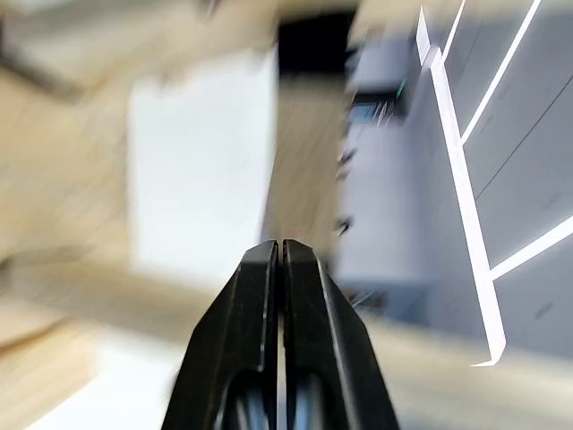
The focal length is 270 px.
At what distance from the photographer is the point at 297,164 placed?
0.103 m

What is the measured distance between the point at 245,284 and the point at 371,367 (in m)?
0.034

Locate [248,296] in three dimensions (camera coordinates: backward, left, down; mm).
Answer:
(-65, 8, 16)

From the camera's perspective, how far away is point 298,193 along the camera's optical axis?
102 mm

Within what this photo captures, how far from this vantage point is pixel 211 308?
6.4 cm

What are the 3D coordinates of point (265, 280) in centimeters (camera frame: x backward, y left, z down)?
(-7.0, 0.5, 1.3)

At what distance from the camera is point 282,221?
0.109 metres

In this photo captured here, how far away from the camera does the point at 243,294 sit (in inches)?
2.61

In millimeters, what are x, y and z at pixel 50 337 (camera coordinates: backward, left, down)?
(-149, 128, 58)

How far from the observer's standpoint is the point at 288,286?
2.66 inches

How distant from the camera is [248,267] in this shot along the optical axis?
0.244 feet

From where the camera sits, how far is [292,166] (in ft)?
0.339

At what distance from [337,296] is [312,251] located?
2.2 centimetres

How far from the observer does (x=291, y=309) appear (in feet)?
0.205
